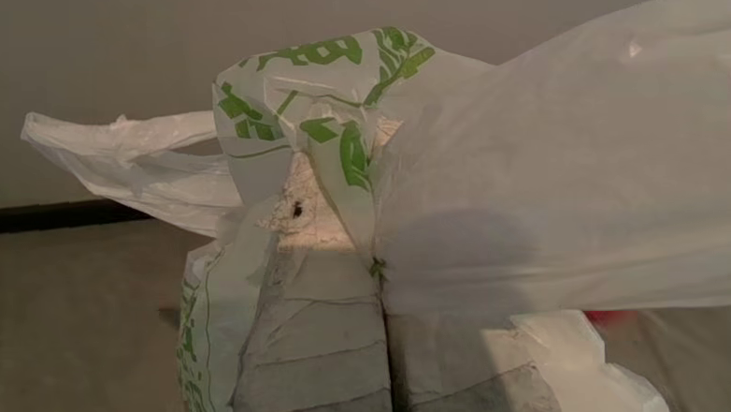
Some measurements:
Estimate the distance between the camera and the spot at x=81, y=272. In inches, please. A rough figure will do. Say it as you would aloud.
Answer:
thirty-three inches
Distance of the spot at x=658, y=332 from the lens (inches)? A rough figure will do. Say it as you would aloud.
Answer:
thirty-three inches
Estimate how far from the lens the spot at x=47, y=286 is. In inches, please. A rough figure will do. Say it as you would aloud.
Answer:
thirty-two inches
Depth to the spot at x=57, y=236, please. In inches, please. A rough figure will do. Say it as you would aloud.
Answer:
thirty-four inches
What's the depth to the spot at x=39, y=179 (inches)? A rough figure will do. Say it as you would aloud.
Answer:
thirty-one inches
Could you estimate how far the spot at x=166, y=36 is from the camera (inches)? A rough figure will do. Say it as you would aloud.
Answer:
twenty-six inches
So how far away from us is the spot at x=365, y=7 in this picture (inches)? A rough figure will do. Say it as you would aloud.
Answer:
twenty-seven inches
